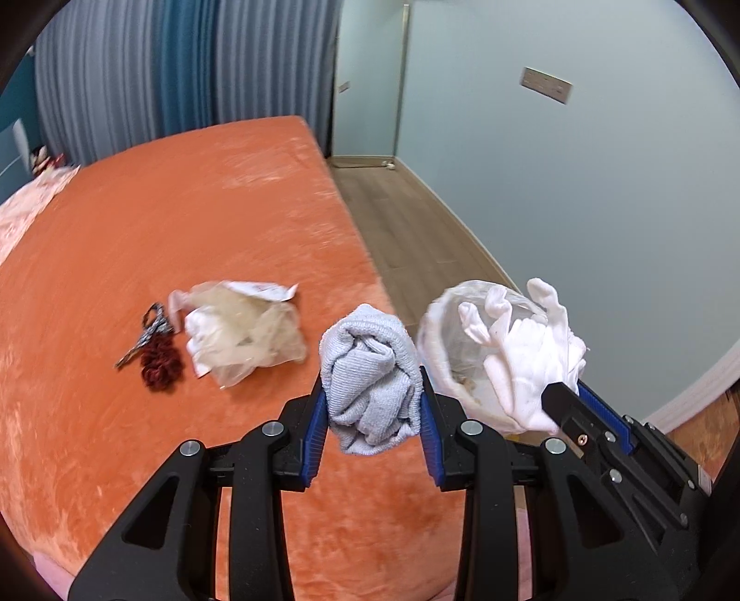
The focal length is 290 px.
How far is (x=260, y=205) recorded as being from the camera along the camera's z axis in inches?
23.70

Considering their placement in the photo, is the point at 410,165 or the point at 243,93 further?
the point at 410,165

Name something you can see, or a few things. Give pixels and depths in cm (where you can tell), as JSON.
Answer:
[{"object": "glove", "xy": [527, 351], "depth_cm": 13.8}, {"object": "balled grey sock", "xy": [370, 375], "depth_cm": 9.4}, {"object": "orange bed cover", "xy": [138, 241], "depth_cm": 48.8}, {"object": "grey patterned tie", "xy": [148, 333]}, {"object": "bin", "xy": [443, 342]}, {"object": "dark red scrunchie", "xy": [159, 363], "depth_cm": 30.4}]

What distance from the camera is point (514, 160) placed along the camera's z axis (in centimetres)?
100.9

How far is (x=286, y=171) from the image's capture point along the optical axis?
72.8 cm

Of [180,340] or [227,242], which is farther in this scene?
[227,242]

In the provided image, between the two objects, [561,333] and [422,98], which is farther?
[422,98]

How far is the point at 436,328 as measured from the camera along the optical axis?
0.38 meters

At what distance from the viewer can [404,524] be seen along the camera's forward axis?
0.23 metres

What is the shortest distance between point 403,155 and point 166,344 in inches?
79.69

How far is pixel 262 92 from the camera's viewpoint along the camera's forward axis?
4.613ft

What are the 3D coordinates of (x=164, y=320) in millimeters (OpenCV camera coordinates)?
(-310, 30, 344)

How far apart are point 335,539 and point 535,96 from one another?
1.39 meters

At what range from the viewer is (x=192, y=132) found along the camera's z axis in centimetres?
105.7

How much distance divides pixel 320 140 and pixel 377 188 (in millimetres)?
595

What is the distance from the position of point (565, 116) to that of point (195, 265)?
1226 mm

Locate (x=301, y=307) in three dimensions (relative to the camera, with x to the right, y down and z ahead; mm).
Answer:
(-105, 12, 420)

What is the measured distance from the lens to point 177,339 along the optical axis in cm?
35.3
